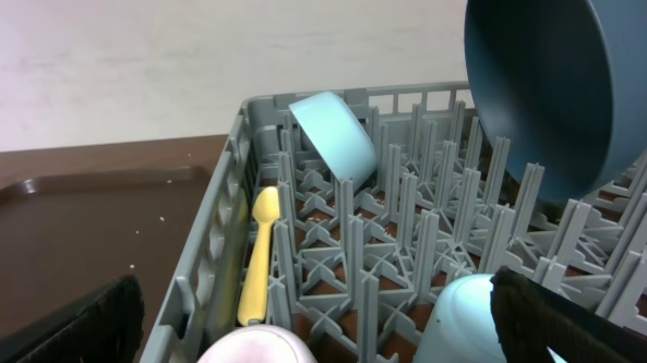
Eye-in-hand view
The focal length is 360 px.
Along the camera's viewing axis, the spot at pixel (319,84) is 581 millimeters out.
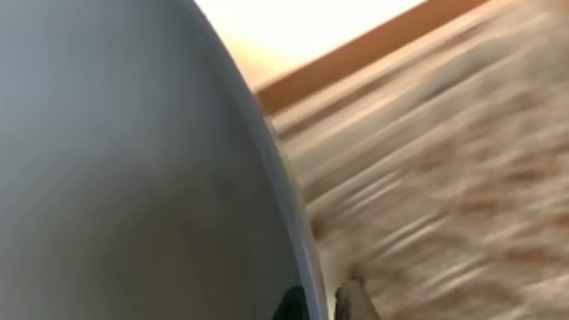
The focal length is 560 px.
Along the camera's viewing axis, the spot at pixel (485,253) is 443 millimeters out.
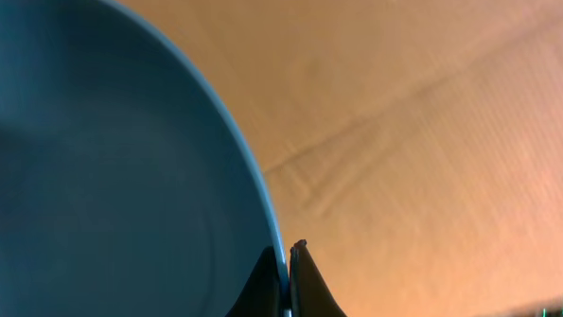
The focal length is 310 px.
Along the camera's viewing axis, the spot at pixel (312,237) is 476 millimeters out.
